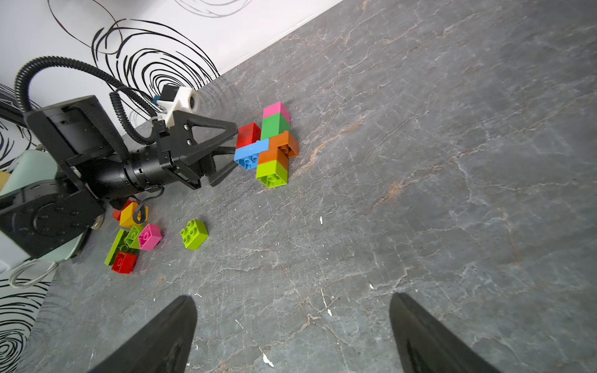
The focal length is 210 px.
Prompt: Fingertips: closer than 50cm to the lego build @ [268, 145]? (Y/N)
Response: Y

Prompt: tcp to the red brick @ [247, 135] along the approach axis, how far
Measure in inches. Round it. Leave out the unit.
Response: 10

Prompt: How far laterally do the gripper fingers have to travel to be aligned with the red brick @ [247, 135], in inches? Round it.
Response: left by 3

